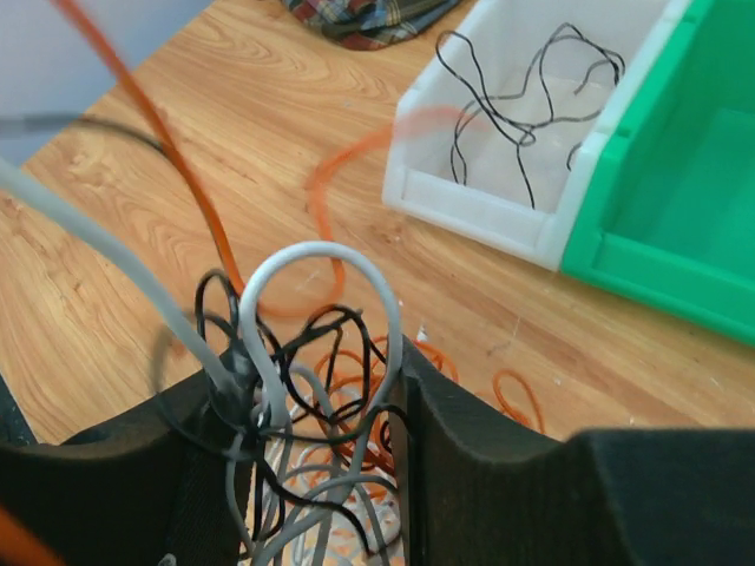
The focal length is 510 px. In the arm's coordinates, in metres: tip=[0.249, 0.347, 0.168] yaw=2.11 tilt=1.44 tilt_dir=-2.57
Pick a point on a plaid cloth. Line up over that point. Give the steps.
Plaid cloth: at (367, 24)
Going straight down, the gripper lands at: (415, 466)
Gap right in the image ≈ -0.012 m
Gap up in the image ≈ 0.383 m
Image right, in the arm's axes = (cos(yaw), sin(yaw)) = (cos(2.11), sin(2.11)) = (-0.513, 0.858)
Image up, in the arm's axes = (-sin(yaw), cos(yaw)) = (-0.858, -0.513)
Move = gap right × image right + gap up × image up = -0.012 × (-0.513, 0.858) + 0.383 × (-0.858, -0.513) = (-0.322, -0.207) m
Target = tip + move = (0.249, 0.347) + (-0.322, -0.207) = (-0.073, 0.140) m
Length of the move = √((-0.322)² + (-0.207)²) = 0.383 m
Lined up already (within 0.02 m)? 0.383 ≥ 0.02, so no
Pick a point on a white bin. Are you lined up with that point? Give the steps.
White bin: at (481, 209)
Going straight down, the gripper lands at: (415, 466)
Gap right in the image ≈ 0.056 m
Gap up in the image ≈ 0.132 m
Image right, in the arm's axes = (cos(yaw), sin(yaw)) = (cos(2.11), sin(2.11)) = (-0.513, 0.858)
Image up, in the arm's axes = (-sin(yaw), cos(yaw)) = (-0.858, -0.513)
Move = gap right × image right + gap up × image up = 0.056 × (-0.513, 0.858) + 0.132 × (-0.858, -0.513) = (-0.142, -0.020) m
Target = tip + move = (0.249, 0.347) + (-0.142, -0.020) = (0.107, 0.327) m
Length of the move = √((-0.142)² + (-0.020)²) = 0.143 m
Lined up (within 0.02 m)? 0.143 ≥ 0.02, so no
